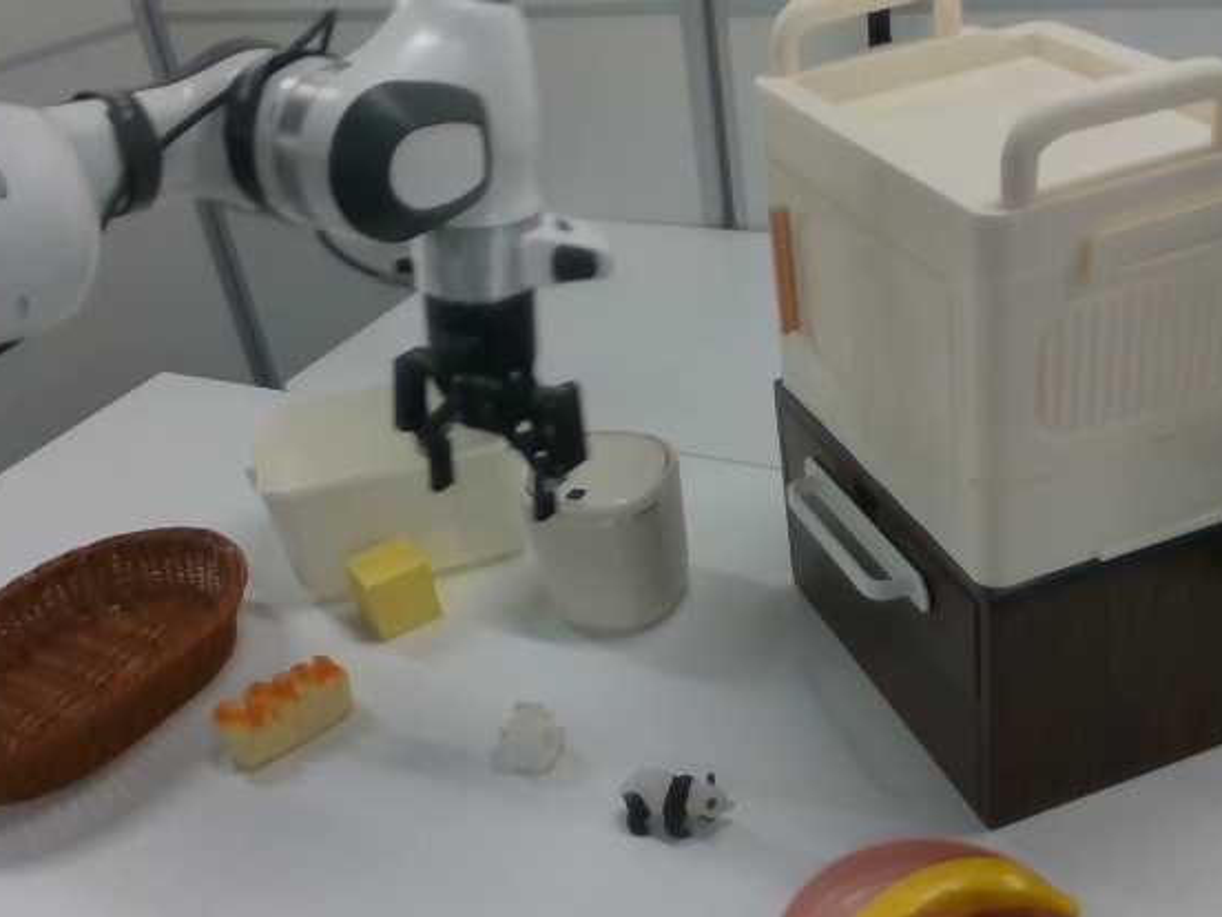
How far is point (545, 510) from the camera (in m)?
0.953
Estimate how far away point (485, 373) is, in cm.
89.4
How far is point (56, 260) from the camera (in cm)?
59.7
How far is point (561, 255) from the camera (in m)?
0.873
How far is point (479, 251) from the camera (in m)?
0.846
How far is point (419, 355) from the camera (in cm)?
95.9
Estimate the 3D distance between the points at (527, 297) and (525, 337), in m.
0.026
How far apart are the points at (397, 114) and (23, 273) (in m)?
0.235
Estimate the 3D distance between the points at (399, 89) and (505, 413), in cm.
24.2
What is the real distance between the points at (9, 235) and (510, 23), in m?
0.344
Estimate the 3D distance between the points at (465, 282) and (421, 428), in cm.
15.1
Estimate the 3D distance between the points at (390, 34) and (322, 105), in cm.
6.8
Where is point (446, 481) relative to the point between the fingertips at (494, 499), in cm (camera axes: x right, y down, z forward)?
-3.8, -1.4, 1.6
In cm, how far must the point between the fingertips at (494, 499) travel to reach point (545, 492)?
5.6
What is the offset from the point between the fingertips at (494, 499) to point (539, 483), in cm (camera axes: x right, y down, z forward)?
3.7, -1.0, -4.4
